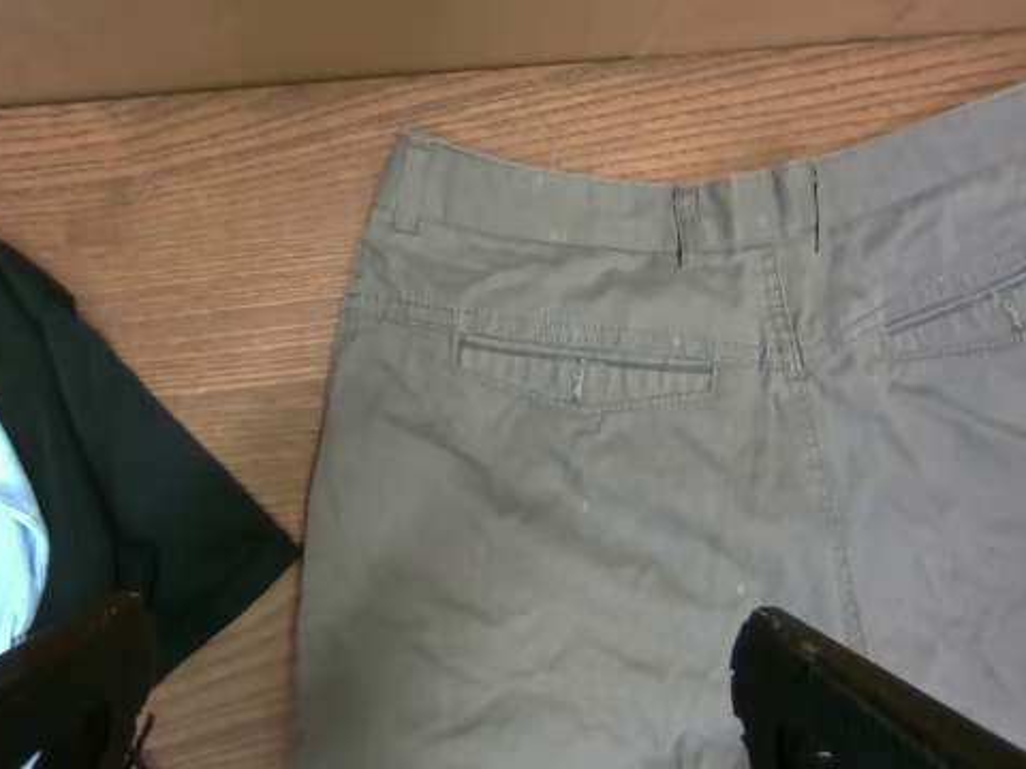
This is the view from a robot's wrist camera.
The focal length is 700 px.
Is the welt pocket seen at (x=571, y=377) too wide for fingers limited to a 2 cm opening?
Yes

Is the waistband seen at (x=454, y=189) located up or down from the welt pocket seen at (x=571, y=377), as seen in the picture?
Up

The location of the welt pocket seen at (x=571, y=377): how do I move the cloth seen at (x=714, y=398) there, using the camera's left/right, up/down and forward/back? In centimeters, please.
Left by 7.7 cm, up by 1.1 cm, back by 0.2 cm

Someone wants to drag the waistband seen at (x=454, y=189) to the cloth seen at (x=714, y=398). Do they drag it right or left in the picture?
Right

